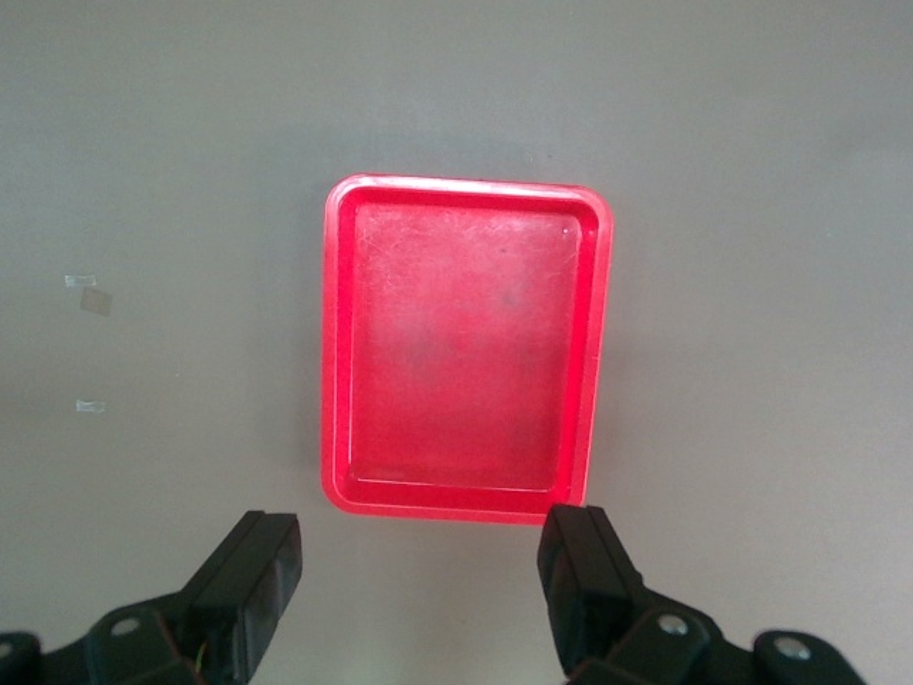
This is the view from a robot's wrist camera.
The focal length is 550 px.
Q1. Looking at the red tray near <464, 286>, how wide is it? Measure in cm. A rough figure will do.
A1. 26 centimeters

